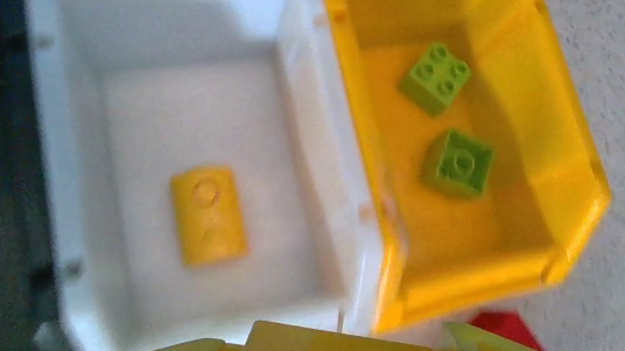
If a list named the yellow bin located at (555,206) as the compact one and the yellow lego located at (205,195) as the bulky one, would the list contain an error?
Answer: yes
After a horizontal flip (left swapped with right), which half of the image would the part of the white bin located at (174,67) be in, right or left?
Answer: right
